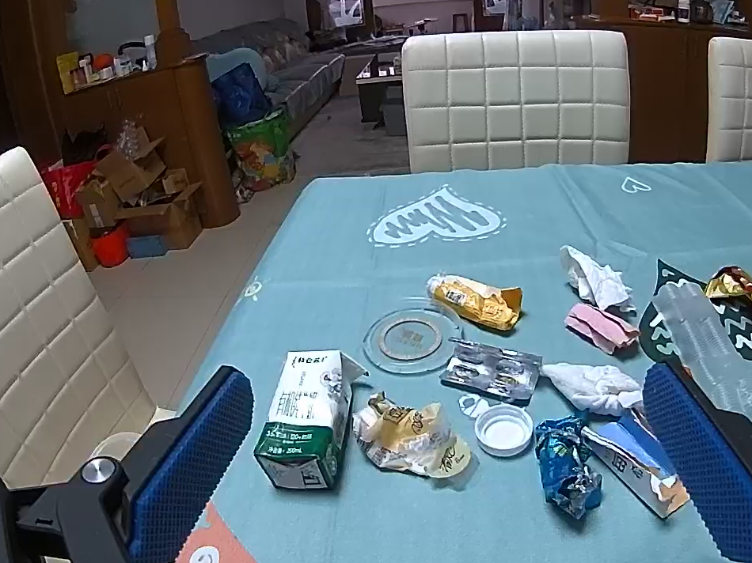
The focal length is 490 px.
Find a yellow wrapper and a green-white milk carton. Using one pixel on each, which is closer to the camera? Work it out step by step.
Yellow wrapper: pixel (492, 306), depth ≈ 42.1 cm
Green-white milk carton: pixel (298, 449), depth ≈ 26.8 cm
Comparison: 26.8 < 42.1
Closer: green-white milk carton
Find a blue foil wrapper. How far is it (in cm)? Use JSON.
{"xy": [571, 485], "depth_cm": 23.8}
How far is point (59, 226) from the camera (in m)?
0.523
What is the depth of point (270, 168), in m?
2.617
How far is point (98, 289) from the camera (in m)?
1.838
